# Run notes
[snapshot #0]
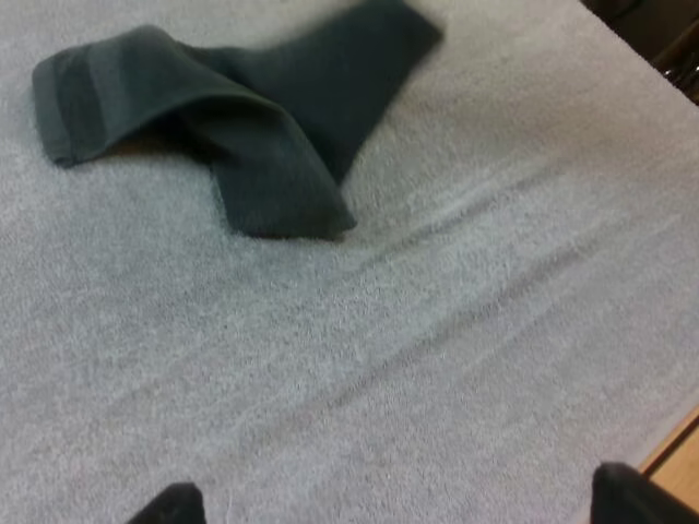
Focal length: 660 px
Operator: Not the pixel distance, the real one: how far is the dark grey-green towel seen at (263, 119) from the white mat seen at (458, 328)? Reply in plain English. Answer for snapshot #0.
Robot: The Euclidean distance from the dark grey-green towel seen at (263, 119) to the white mat seen at (458, 328) measures 7.5 inches.
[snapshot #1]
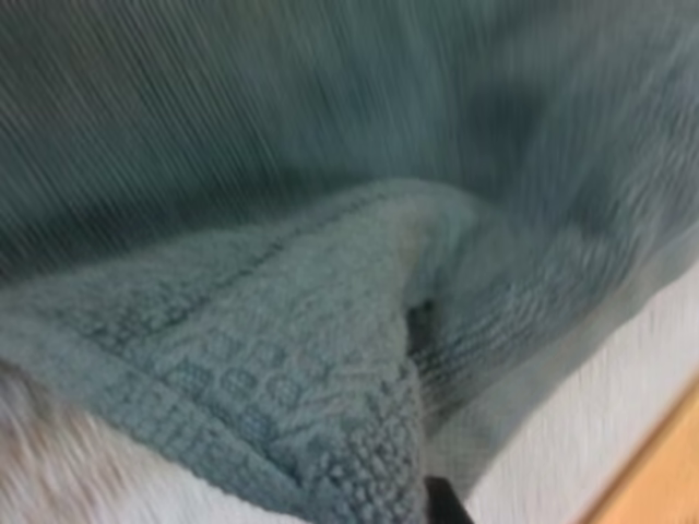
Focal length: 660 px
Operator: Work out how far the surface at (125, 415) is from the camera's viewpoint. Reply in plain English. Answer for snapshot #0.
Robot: Looking through the camera, the surface at (125, 415) is about 14.1 inches away.
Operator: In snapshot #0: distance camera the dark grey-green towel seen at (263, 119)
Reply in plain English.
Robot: From the lens, the dark grey-green towel seen at (263, 119) is about 17.8 inches away.
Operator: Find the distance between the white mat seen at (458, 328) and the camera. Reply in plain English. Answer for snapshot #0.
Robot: Measured from the camera, the white mat seen at (458, 328) is 17.2 inches away.
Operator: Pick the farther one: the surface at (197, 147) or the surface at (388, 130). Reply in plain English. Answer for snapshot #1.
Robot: When the surface at (197, 147) and the surface at (388, 130) are compared by camera distance, the farther is the surface at (388, 130).
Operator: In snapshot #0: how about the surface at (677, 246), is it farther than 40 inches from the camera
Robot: no
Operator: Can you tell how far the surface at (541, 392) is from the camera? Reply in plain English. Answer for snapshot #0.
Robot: The surface at (541, 392) has a depth from the camera of 16.9 inches.
